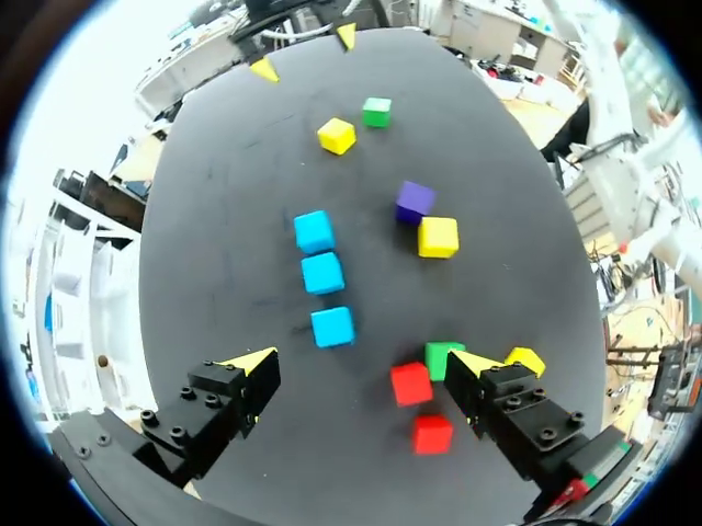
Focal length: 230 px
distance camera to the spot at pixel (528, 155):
9.7 inches.
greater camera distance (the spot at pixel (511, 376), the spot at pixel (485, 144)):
The spot at pixel (485, 144).
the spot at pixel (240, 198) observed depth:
10.3 inches.
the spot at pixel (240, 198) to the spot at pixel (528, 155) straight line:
16.2 inches.
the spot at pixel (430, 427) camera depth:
6.5 inches.
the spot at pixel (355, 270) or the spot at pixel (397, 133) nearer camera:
The spot at pixel (355, 270).
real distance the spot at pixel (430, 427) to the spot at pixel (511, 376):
5.7 inches.
